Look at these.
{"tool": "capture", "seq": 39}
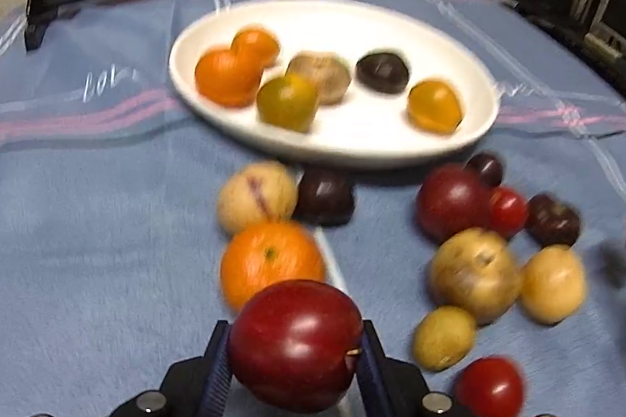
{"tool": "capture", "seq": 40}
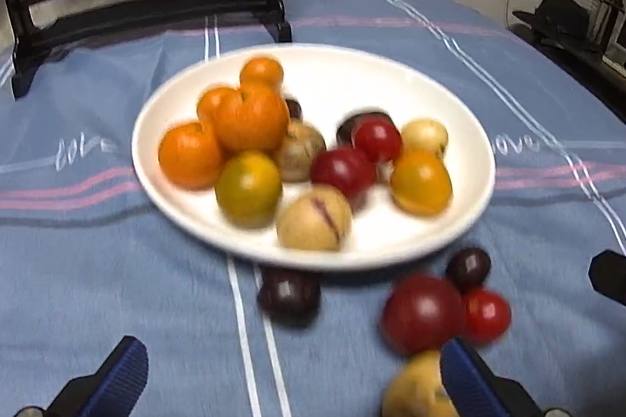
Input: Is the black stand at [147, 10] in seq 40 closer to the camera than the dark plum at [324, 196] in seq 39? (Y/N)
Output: N
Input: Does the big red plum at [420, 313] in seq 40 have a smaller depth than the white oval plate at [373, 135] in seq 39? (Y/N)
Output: Y
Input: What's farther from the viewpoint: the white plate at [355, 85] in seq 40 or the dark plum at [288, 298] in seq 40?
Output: the white plate
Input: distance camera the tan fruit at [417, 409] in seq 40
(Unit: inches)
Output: approximately 5.4 inches
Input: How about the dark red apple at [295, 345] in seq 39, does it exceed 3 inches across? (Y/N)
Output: N
